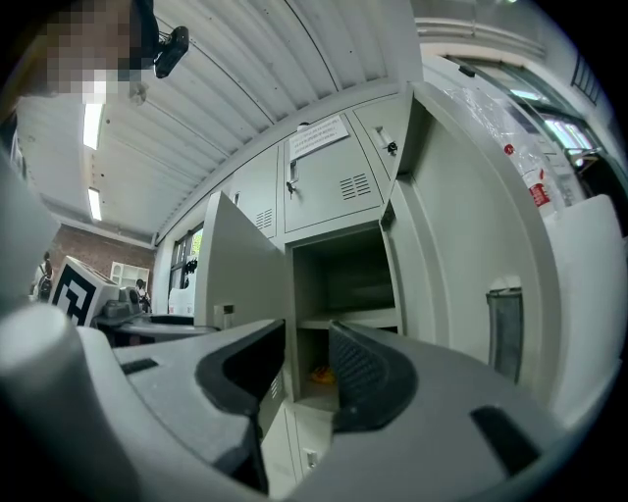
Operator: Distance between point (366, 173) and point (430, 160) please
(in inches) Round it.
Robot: Approx. 10 in.
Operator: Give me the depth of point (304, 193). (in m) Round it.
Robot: Approx. 0.41 m.
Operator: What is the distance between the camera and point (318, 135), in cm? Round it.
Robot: Approx. 44 cm.
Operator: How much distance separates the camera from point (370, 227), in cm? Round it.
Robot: Approx. 32 cm.
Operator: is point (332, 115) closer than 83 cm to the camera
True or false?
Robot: True.
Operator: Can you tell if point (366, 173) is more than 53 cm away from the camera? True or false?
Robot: False.
